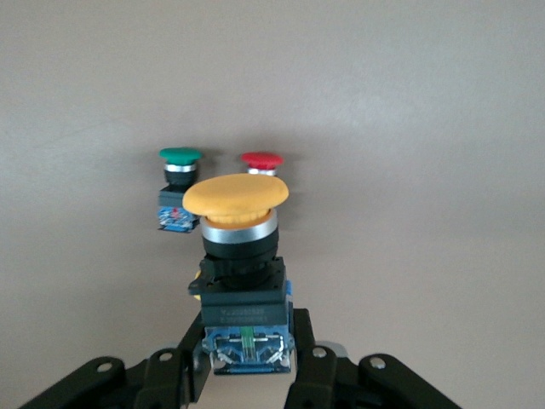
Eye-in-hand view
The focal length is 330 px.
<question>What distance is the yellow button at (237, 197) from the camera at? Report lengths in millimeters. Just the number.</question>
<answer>122</answer>
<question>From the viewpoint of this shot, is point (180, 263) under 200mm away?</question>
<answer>no</answer>
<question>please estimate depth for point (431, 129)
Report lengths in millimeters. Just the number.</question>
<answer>303</answer>
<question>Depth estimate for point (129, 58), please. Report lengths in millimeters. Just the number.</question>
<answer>313</answer>
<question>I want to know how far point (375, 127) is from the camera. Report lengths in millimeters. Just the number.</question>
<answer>308</answer>
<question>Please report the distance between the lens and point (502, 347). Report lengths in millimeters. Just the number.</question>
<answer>347</answer>
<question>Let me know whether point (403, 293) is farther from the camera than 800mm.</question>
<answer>no</answer>
